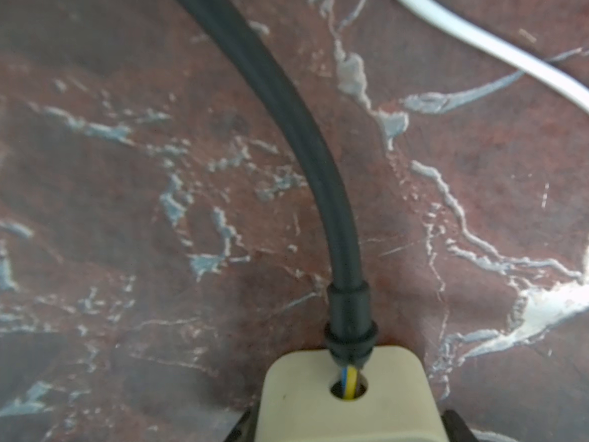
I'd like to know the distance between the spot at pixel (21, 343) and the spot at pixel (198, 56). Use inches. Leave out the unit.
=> 3.1
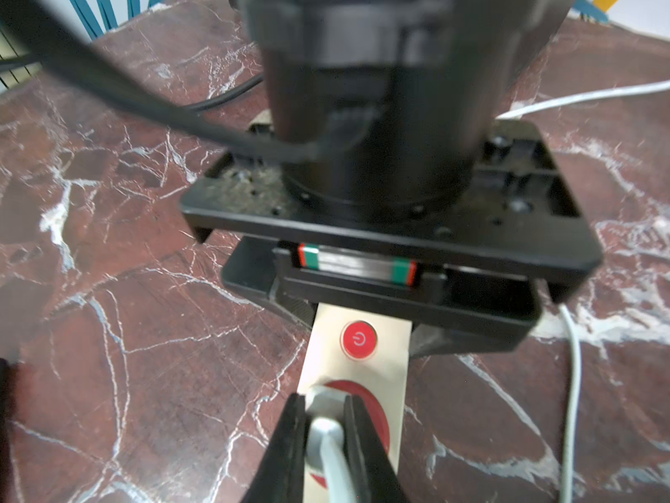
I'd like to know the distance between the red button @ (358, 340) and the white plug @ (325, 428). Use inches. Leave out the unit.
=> 2.2
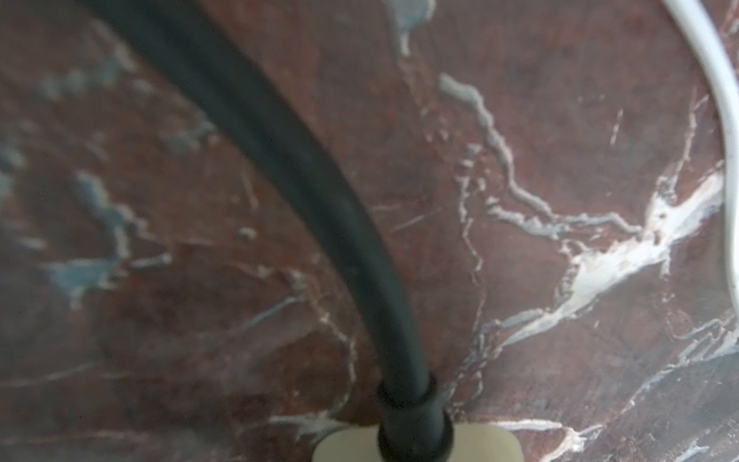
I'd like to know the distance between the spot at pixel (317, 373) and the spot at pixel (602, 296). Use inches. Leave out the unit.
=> 2.8
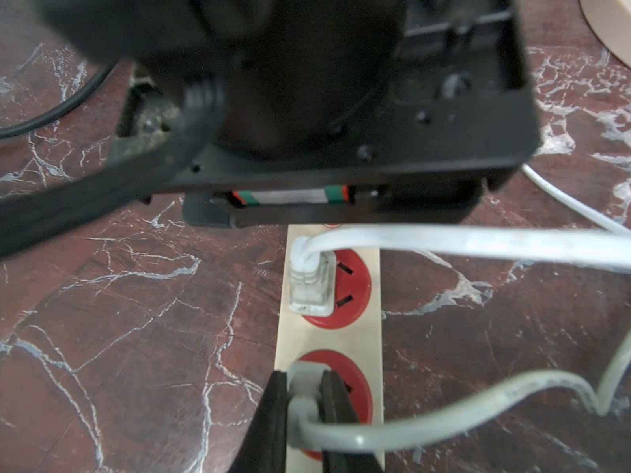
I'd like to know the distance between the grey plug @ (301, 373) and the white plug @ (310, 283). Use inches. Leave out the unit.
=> 1.2
